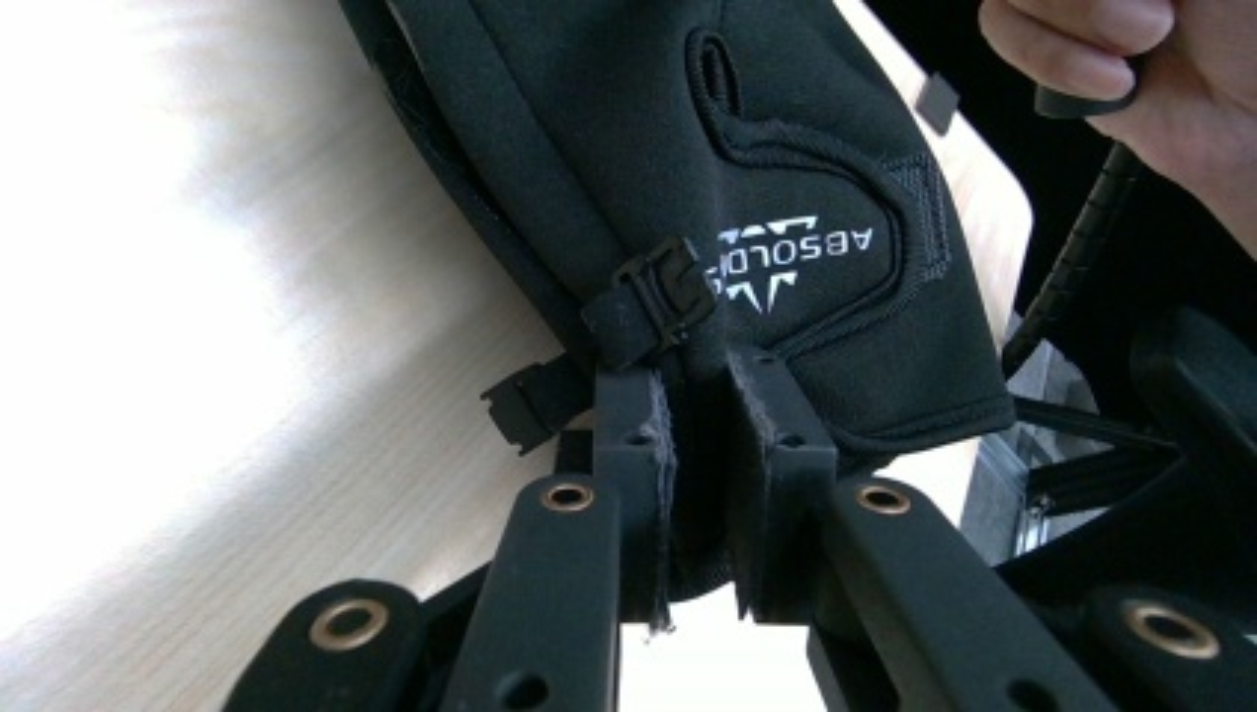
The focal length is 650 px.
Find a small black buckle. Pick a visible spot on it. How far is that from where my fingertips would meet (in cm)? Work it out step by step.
Where the fingertips would meet: at (683, 398), depth ≈ 11.4 cm
Small black buckle: at (665, 274), depth ≈ 9.6 cm
Ahead = object depth − fingertip depth = 9.6 − 11.4 = -1.8 cm
Right of the fingertips ≈ -0.4 cm
Down from the fingertips ≈ -2.0 cm
Distance = √(ahead² + right² + down²) = √((-1.8)² + (-0.4)² + (-2.0)²) = 2.7 cm
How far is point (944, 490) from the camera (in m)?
0.222
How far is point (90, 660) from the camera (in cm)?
10.2
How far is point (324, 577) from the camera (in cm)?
12.2
